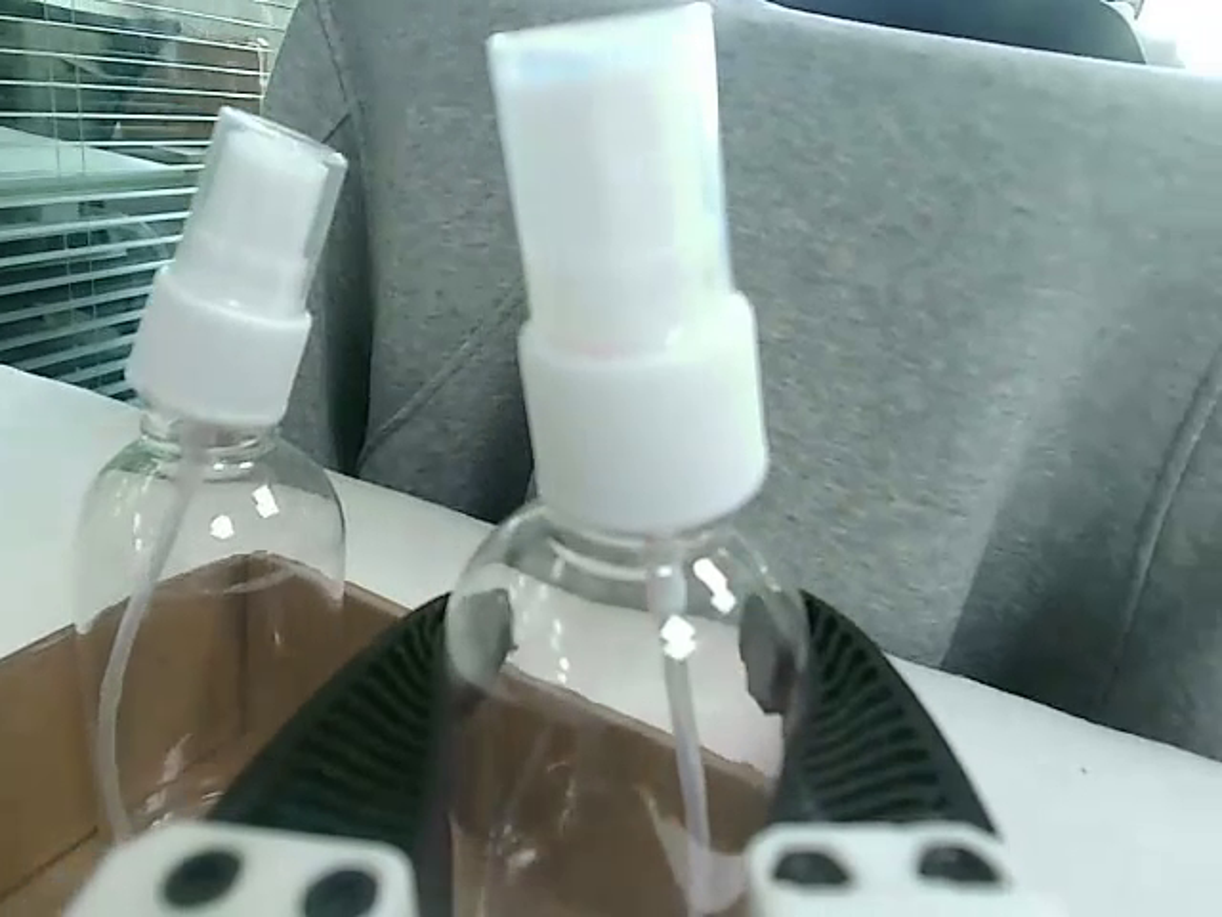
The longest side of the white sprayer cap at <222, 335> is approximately 4.7 centimetres.
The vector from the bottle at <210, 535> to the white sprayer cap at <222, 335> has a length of 3.6 centimetres.
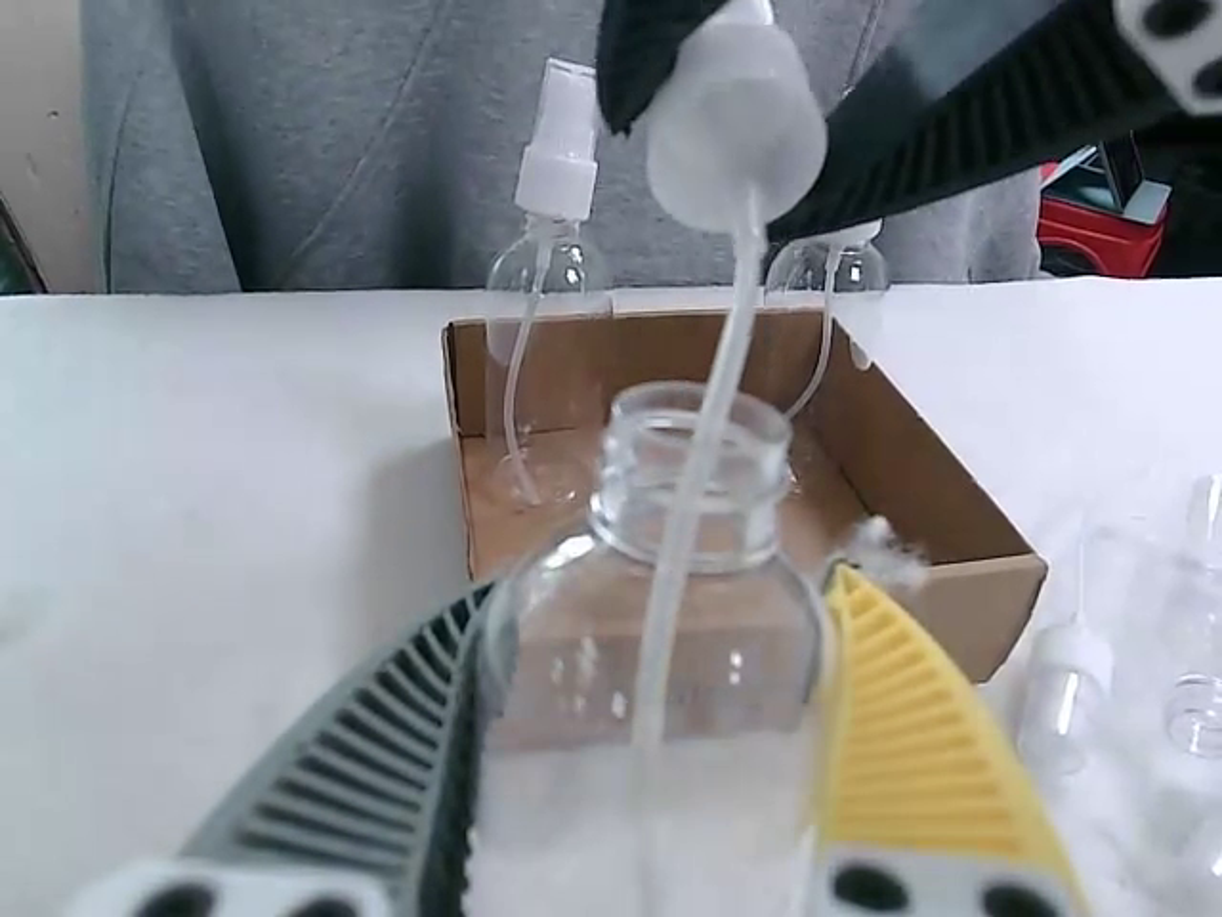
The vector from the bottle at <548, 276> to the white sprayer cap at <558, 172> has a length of 3.7 centimetres.
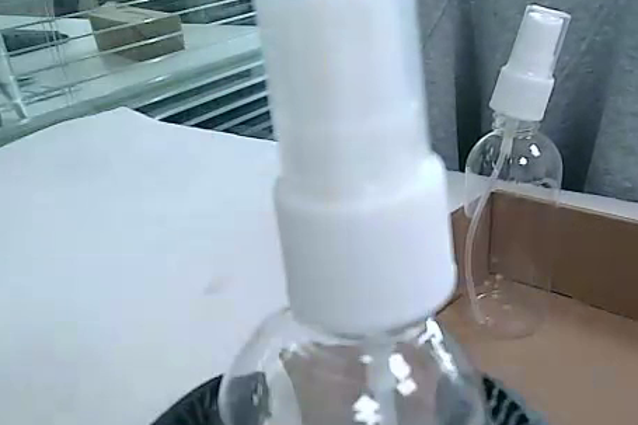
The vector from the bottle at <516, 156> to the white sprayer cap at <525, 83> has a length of 3.4 centimetres.
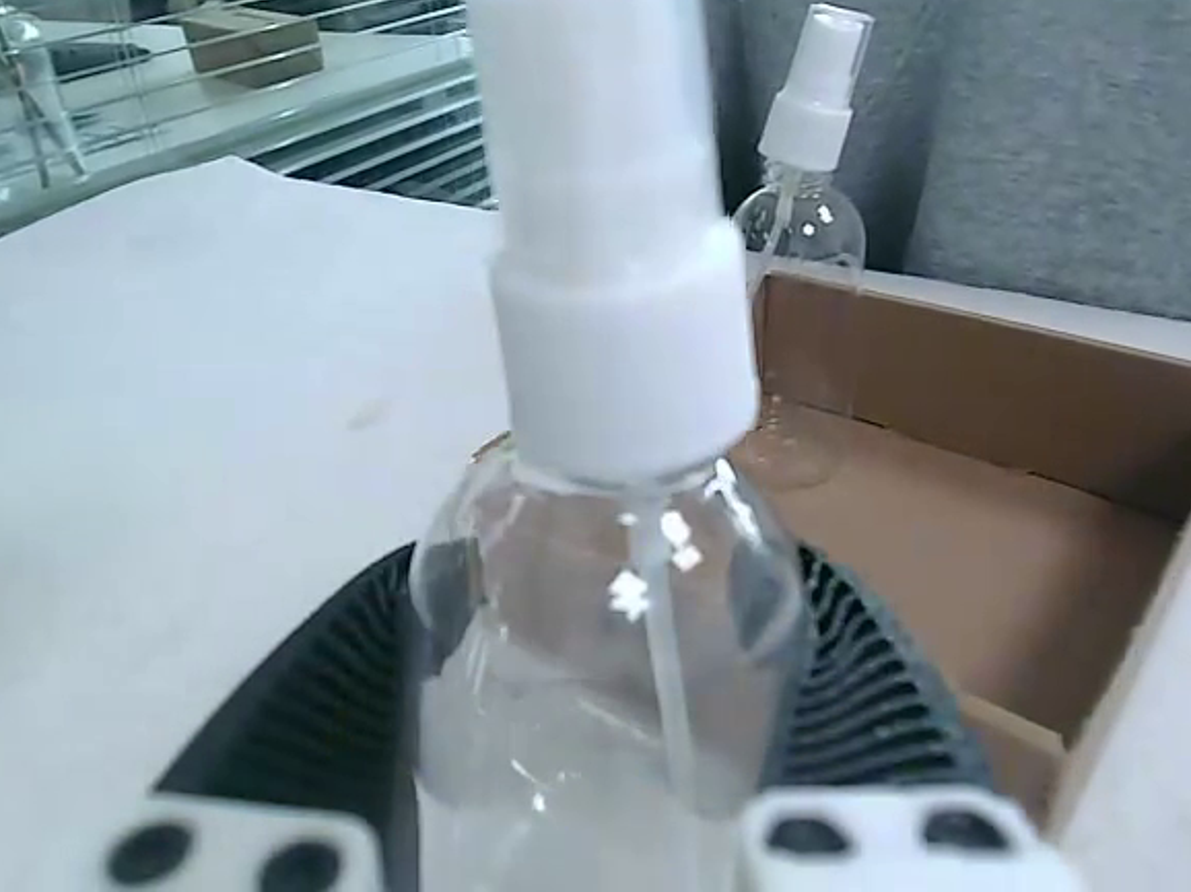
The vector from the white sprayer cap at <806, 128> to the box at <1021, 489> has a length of 15.0 centimetres.
